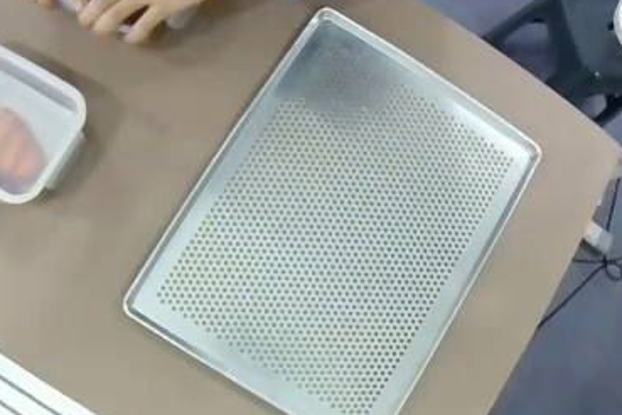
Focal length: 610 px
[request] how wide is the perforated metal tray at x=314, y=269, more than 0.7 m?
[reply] no
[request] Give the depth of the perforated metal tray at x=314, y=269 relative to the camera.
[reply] 0.643 m
